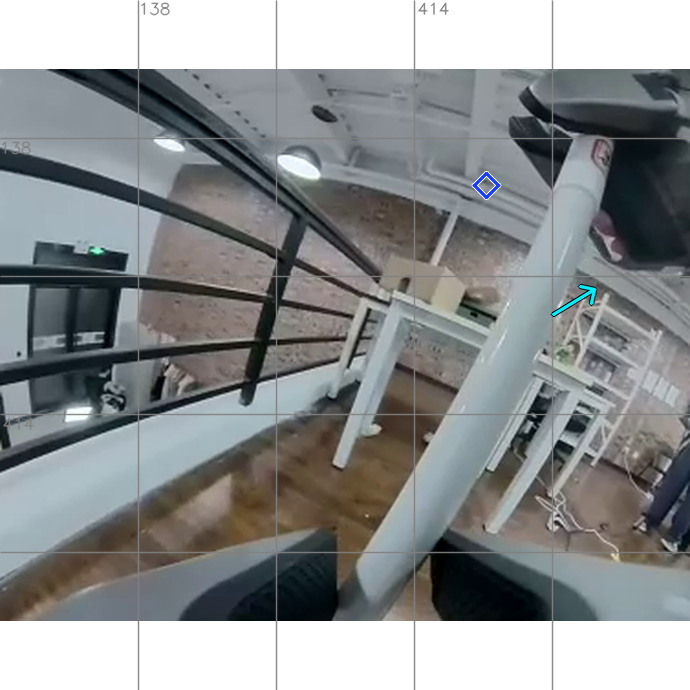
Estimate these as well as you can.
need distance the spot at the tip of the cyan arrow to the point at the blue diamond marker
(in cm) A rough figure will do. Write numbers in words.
two hundred sixteen centimetres
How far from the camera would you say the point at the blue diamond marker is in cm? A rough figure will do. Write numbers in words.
three hundred thirty-two centimetres
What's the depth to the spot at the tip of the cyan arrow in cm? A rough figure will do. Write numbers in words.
three hundred fifteen centimetres
